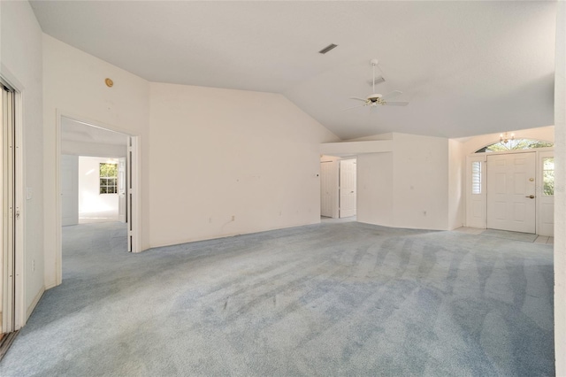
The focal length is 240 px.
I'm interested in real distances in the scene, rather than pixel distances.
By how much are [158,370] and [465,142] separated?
861 centimetres

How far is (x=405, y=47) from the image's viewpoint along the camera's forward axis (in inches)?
146

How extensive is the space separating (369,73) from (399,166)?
3.07m

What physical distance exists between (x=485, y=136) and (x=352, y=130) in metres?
3.62

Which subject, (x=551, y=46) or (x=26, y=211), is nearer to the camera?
(x=26, y=211)

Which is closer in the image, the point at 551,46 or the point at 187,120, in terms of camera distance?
the point at 551,46

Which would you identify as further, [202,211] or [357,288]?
[202,211]

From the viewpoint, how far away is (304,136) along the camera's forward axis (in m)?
7.09

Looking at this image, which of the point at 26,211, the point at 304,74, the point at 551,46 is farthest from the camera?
the point at 304,74

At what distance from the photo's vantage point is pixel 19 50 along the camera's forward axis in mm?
2176

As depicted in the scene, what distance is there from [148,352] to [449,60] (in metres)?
5.24

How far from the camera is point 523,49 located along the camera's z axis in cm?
335

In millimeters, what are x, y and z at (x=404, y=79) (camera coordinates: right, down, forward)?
(2233, -2006, 4488)

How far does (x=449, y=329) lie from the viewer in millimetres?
2082

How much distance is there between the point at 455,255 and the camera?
13.9 ft

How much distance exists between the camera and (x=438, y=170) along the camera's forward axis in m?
6.58

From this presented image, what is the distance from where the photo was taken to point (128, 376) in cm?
158

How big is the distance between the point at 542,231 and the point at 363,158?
15.0 feet

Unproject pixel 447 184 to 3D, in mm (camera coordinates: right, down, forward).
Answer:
(4376, -106, 6484)

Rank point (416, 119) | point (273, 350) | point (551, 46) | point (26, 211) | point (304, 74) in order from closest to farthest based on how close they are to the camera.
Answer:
point (273, 350)
point (26, 211)
point (551, 46)
point (304, 74)
point (416, 119)

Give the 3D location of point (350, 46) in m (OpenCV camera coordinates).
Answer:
(1.05, -2.19, 3.78)

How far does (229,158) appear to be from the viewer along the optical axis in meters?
5.57

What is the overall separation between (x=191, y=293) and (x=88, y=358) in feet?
3.49
